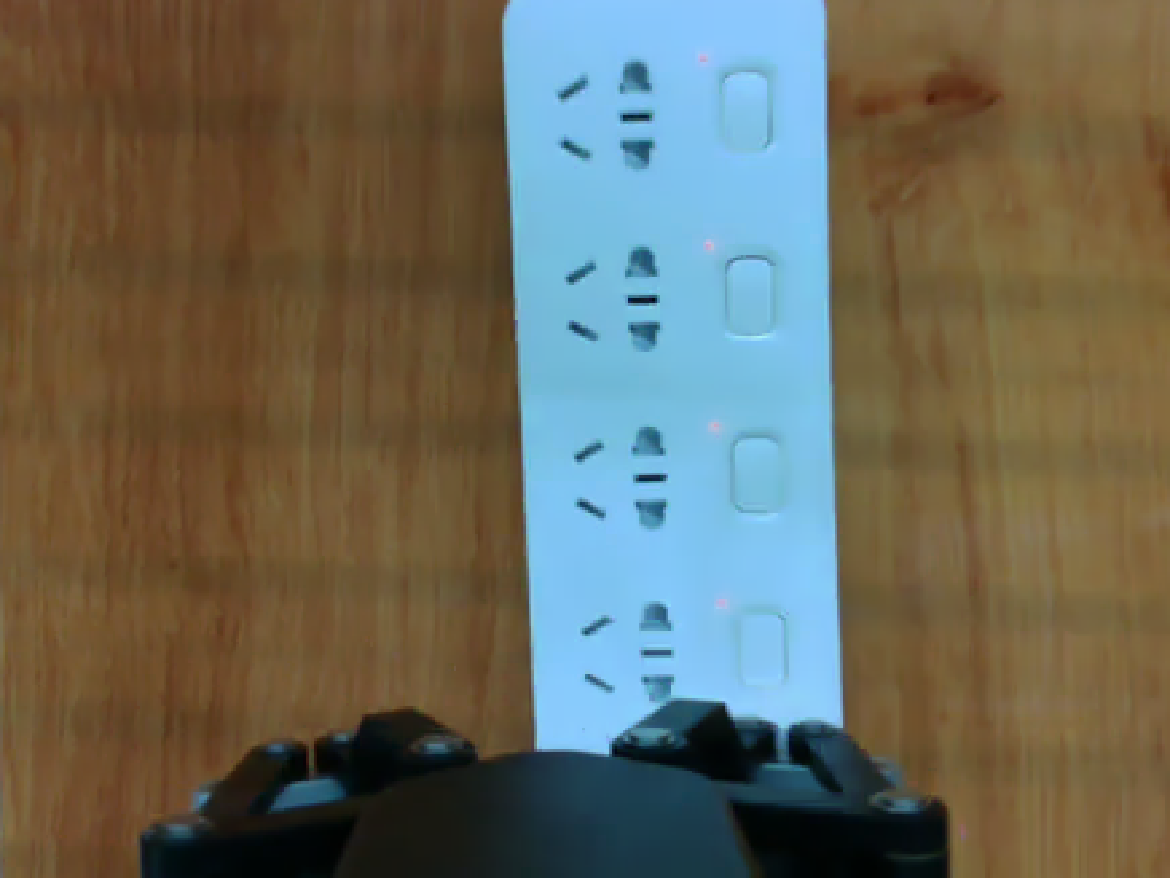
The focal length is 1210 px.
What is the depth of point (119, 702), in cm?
32.4
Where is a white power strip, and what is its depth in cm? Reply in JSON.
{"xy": [664, 57], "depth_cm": 27.8}
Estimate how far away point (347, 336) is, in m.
0.314
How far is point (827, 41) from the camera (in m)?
0.303
